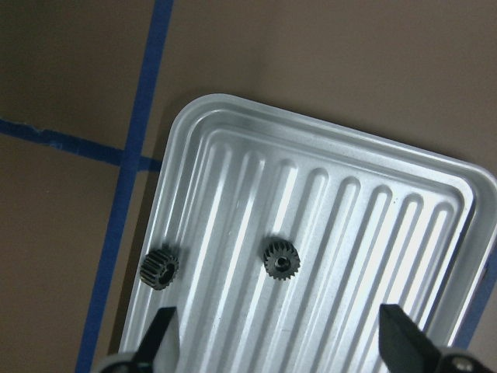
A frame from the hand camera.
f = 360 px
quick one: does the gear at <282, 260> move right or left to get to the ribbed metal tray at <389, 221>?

right

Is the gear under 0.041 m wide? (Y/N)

Y

